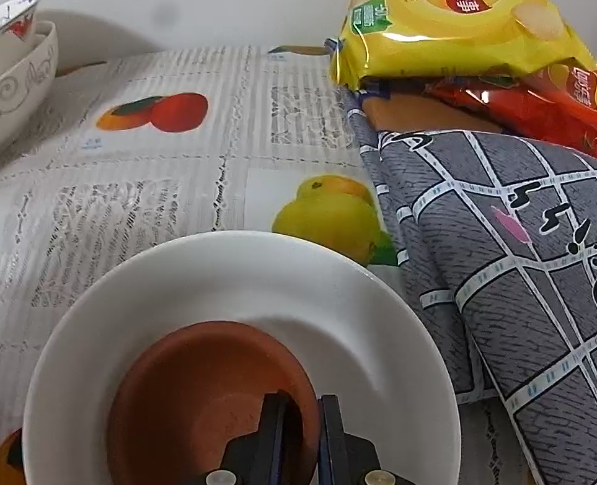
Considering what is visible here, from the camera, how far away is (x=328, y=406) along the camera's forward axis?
3.91 inches

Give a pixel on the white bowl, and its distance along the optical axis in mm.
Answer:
[95, 383], 100 mm

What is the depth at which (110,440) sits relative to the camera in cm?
9.4

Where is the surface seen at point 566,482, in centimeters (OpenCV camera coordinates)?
(8.2, 6.7, 7.7)

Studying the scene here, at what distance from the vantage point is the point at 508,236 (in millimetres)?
143

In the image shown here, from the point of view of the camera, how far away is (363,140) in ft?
0.765

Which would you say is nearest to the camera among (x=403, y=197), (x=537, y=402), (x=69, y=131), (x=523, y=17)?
(x=537, y=402)

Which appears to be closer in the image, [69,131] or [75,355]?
[75,355]

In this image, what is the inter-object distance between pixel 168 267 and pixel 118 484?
0.231 feet

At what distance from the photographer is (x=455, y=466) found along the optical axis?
0.079m

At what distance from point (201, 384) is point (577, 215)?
0.645ft

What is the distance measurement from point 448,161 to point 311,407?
125mm

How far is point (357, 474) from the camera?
0.073m

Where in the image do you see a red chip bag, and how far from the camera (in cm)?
[560, 117], 22.2 cm

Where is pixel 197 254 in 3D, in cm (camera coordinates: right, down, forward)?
(-3.2, 0.3, 11.8)

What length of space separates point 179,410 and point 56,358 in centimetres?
4.2

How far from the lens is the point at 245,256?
12.1 centimetres

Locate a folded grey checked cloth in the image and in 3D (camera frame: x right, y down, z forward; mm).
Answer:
(560, 321), at (96, 25, 114)

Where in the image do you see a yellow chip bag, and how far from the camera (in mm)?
(454, 36), 209 mm

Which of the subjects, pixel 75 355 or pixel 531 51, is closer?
pixel 75 355

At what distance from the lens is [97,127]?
0.242 meters
